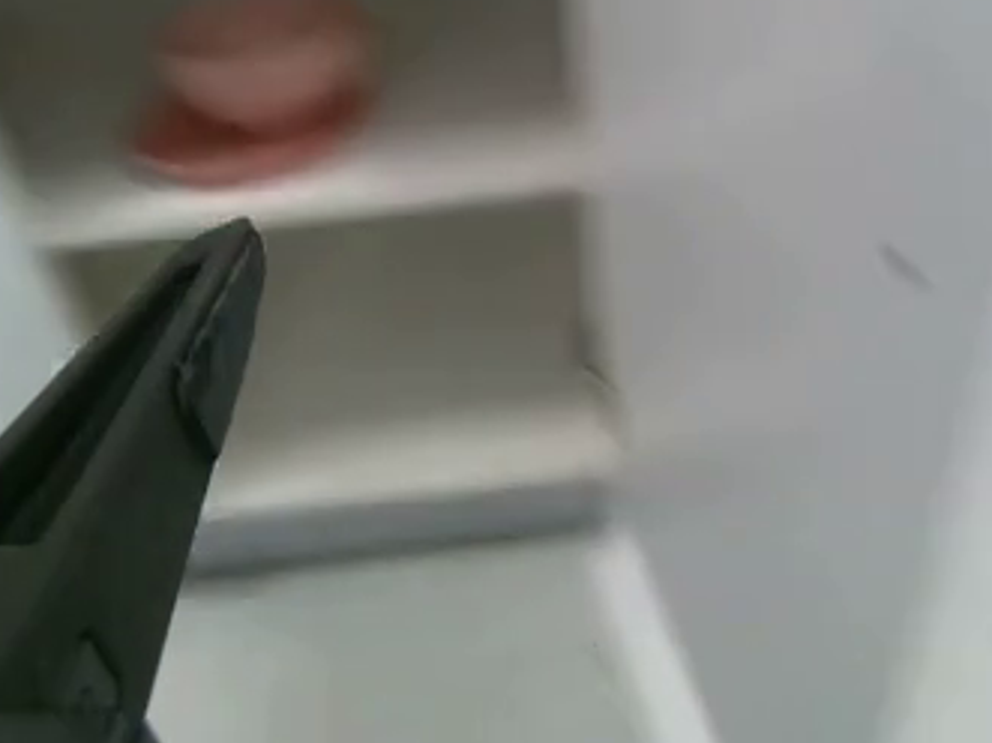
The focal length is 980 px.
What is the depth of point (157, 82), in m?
0.78
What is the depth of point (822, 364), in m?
0.38
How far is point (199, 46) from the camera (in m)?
0.71
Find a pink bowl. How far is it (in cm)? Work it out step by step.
Pixel: (250, 76)
Edges: (163, 67), (367, 53)
Span in the image = √((367 - 163)² + (67 - 53)²) = 204 px
True span ≈ 13.8 cm
Distance = focal length · true span / span in the image = 980 · 13.8 / 204 = 66.3 cm
